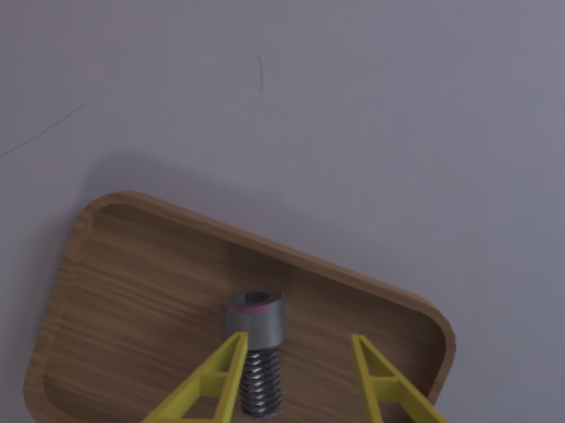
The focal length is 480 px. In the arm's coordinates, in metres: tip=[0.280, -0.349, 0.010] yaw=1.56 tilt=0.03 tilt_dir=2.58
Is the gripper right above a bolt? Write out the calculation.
Bolt: pixel (260, 355)
Spot straight below the gripper: (297, 271)
Gap right in the picture: about -0.016 m
Gap up in the picture: about -0.032 m
Picture right, in the arm's axes = (cos(yaw), sin(yaw)) = (cos(1.56), sin(1.56)) = (0.011, 1.000)
Picture up, in the arm's axes = (-sin(yaw), cos(yaw)) = (-1.000, 0.011)
Move = gap right * picture right + gap up * picture up = -0.016 * (0.011, 1.000) + (-0.032) * (-1.000, 0.011) = (0.032, -0.016) m
New position = tip + move = (0.280, -0.349) + (0.032, -0.016) = (0.312, -0.365) m
Distance to move = sqrt(0.032^2 + (-0.016)^2) = 0.036 m
Lined up (within 0.02 m)? 0.036 >= 0.02, so no
